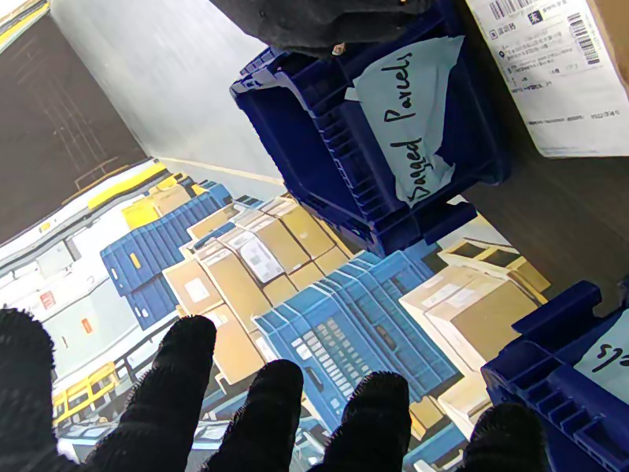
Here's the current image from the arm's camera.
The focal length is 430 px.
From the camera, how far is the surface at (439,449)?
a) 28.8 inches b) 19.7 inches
b
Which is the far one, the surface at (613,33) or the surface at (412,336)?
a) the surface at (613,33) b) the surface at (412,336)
b
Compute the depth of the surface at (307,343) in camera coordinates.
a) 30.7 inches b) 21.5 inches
b
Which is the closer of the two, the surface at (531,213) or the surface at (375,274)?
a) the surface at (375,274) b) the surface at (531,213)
b
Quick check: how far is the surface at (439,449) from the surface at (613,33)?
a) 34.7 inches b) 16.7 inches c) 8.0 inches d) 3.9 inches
b
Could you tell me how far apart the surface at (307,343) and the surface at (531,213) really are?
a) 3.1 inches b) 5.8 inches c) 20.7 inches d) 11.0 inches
d
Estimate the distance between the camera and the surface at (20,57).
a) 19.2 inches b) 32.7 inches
b
